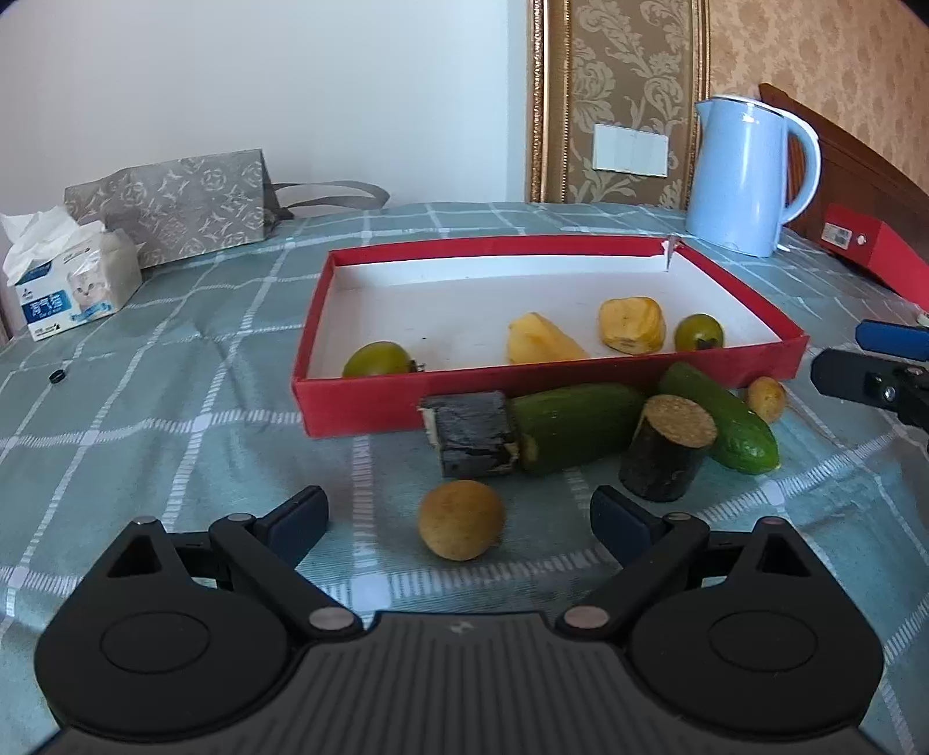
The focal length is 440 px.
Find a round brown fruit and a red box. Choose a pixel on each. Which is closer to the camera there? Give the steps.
Round brown fruit: at (462, 526), depth: about 13.9 cm
Red box: at (360, 401), depth: about 18.7 cm
Comparison: 13.9 < 18.7
Closer: round brown fruit
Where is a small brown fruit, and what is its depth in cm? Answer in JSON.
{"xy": [766, 399], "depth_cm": 19.5}
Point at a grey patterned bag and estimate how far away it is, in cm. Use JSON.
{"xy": [173, 203], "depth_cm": 40.3}
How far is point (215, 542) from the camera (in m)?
0.078
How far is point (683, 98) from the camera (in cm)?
64.5
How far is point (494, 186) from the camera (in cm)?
78.1
